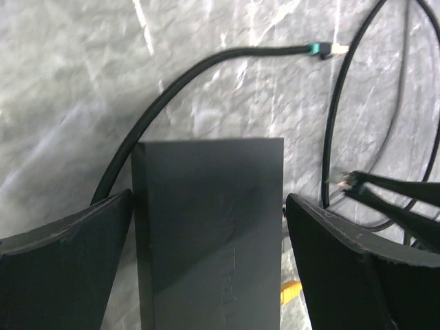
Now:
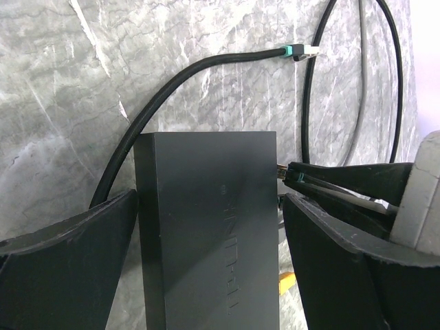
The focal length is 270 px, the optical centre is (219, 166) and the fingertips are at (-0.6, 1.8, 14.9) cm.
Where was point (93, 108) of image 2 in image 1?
[136, 83]
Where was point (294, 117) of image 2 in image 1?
[325, 120]
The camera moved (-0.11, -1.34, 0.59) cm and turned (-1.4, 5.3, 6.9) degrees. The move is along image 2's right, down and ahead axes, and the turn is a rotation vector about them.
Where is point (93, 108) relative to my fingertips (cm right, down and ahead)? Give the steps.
Same point in image 1: (136, 83)
Lens distortion: small
Without the rotation = (136, 83) rotated by (1.4, -5.3, -6.9) degrees = (97, 85)
Shift in y = 85 - 108 = -23 px
Pixels from centre = 85 - 166 = -81 px
Depth = (focal length * move down - pixels from centre * move ahead) / shift = (270 * (-1.34) - (-81) * 0.59) / (-23) = (-361.8 - (-47.79)) / (-23) = -314.01 / (-23) = 13.7 cm
Right of the camera = (x - centre x) * depth / focal length = (93 - 219) * 13.7 / 270 = -6.4 cm
Down from the camera = (y - centre y) * depth / focal length = (108 - 166) * 13.7 / 270 = -2.9 cm
Offset = (right, down, depth) - fingertips = (-6.4, -2.9, 13.7) - (-0.6, 1.8, 14.9) = (-5.8, -4.7, -1.2) cm
Would closing now pinch that exact spot? no
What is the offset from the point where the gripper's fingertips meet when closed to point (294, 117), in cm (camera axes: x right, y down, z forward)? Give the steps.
Same point in image 1: (325, 120)
Lens distortion: small
Without the rotation = (325, 120) rotated by (1.4, -5.3, -6.9) degrees = (291, 104)
Shift in y = 104 - 117 = -13 px
Pixels from centre = 104 - 166 = -62 px
Depth = (focal length * move down - pixels from centre * move ahead) / shift = (270 * (-1.34) - (-62) * 0.59) / (-13) = (-361.8 - (-36.58)) / (-13) = -325.22 / (-13) = 25.0 cm
Right of the camera = (x - centre x) * depth / focal length = (294 - 219) * 25.0 / 270 = 6.9 cm
Down from the camera = (y - centre y) * depth / focal length = (117 - 166) * 25.0 / 270 = -4.5 cm
Offset = (right, down, depth) - fingertips = (6.9, -4.5, 25.0) - (-0.6, 1.8, 14.9) = (7.5, -6.3, 10.1) cm
Would closing now pinch that exact spot? no
